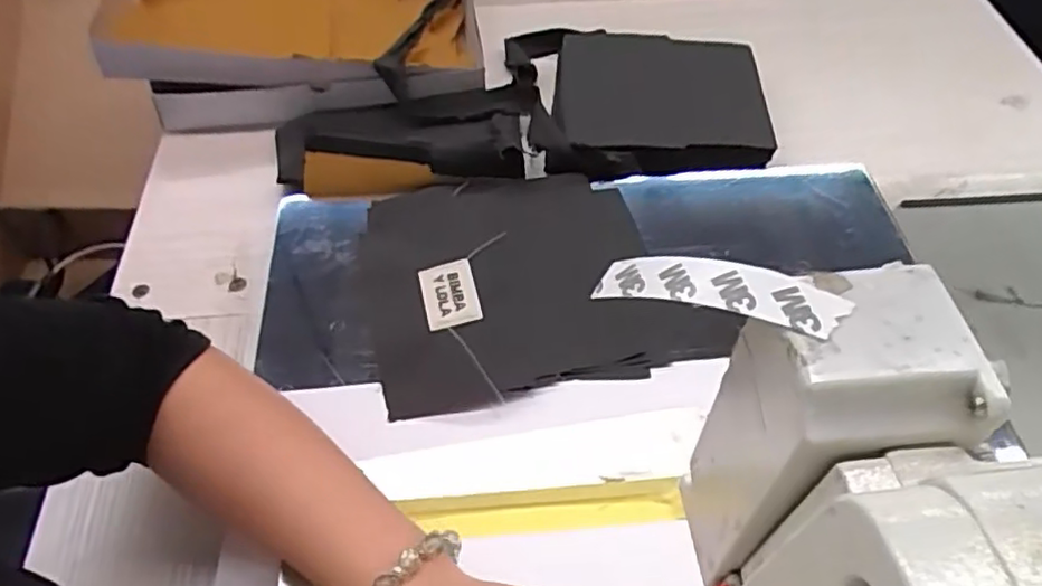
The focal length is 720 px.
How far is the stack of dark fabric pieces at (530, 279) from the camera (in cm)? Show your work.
Edges: (379, 378), (682, 312)
Actual span ≈ 21.2 cm
Span in the image = √((682 − 379)² + (378 − 312)²) = 310 px
Depth = focal length × actual span / span in the image = 720 × 21.2 / 310 = 49.2 cm
